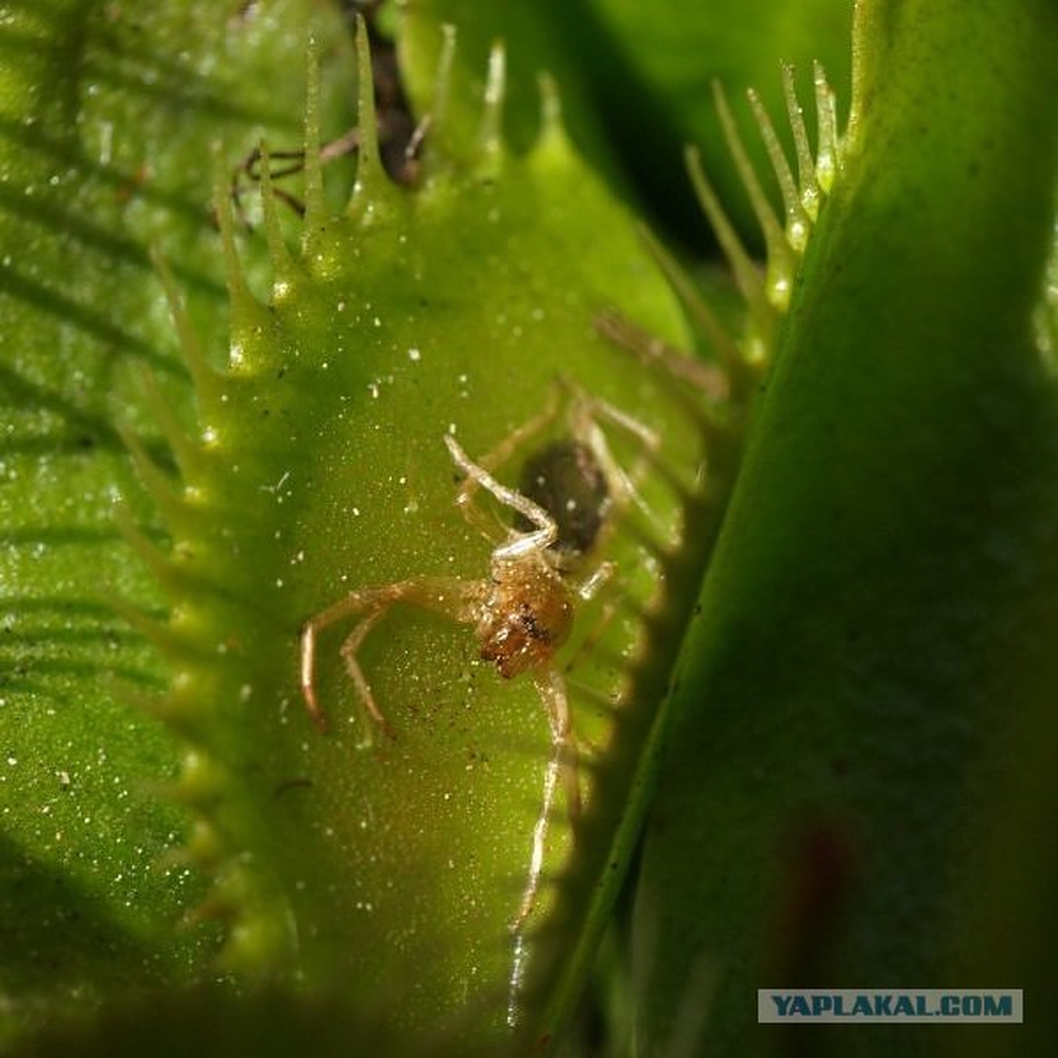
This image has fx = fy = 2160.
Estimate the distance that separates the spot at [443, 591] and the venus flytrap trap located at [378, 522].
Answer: 0.2 centimeters.
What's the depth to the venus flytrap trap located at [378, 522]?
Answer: 4.8 centimeters.
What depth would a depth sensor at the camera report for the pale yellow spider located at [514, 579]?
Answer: 5.0 centimeters.
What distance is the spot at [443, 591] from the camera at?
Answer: 4.9 centimeters.
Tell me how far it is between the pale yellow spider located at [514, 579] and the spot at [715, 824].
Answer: 0.7 centimeters.
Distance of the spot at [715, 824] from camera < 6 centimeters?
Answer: Yes.
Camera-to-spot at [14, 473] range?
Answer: 5.0 centimeters.
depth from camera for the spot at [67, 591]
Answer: 5.0 centimeters.
